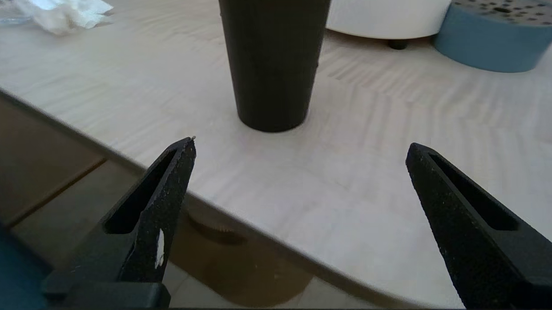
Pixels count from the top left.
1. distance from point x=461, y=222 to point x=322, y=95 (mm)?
214 mm
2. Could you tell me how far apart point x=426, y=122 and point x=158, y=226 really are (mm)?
242 mm
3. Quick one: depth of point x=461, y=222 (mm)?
86 mm
